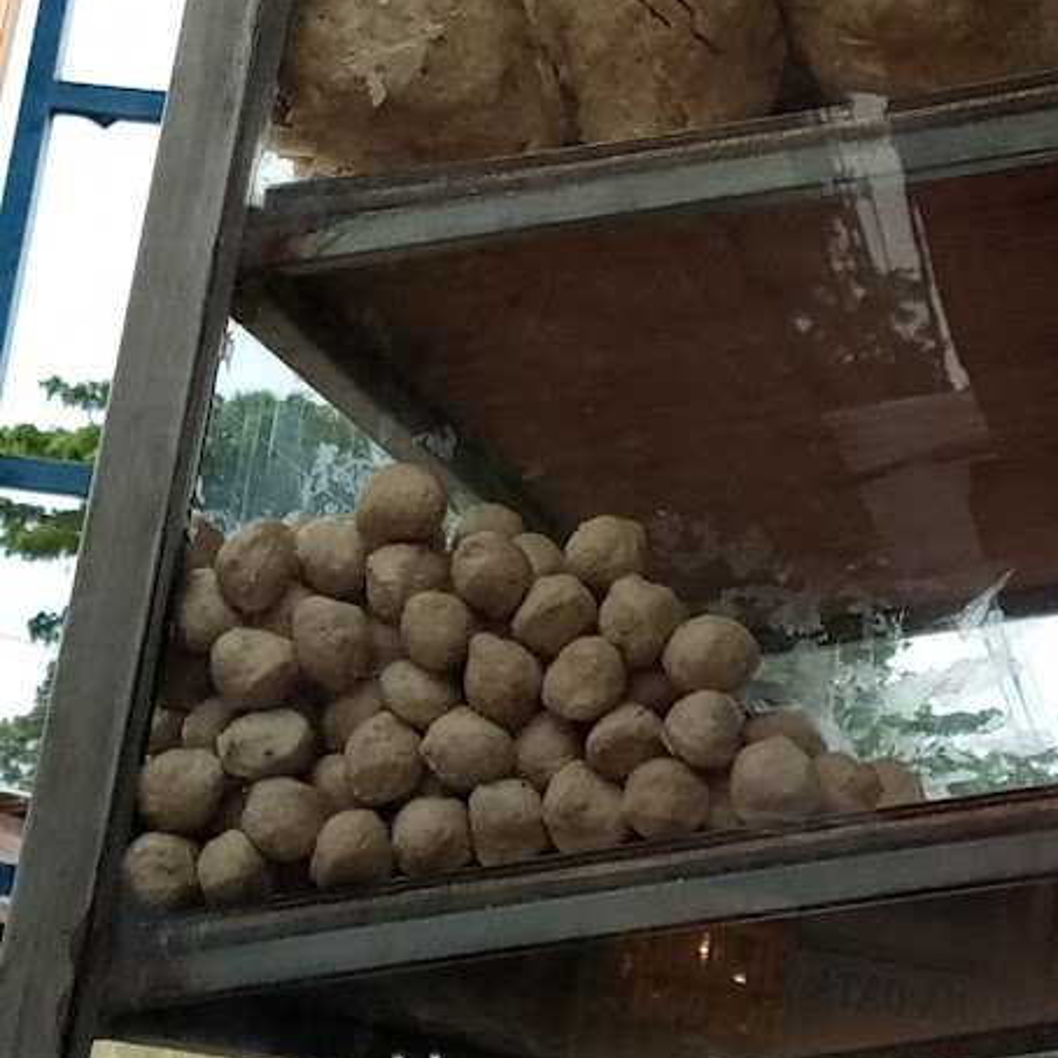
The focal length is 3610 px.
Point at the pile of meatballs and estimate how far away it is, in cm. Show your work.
Location: (453, 709)
Opposite edges: (152, 716), (900, 765)
Apparent size = √((900 - 152)² + (765 - 716)²) = 750 px
Physical size ≈ 33.8 cm
Depth = focal length × physical size / apparent size = 3610 × 33.8 / 750 = 162.7 cm
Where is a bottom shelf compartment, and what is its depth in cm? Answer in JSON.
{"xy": [686, 961], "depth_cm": 156.7}
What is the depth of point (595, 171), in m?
1.71
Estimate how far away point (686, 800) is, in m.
1.59
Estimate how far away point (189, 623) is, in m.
1.67
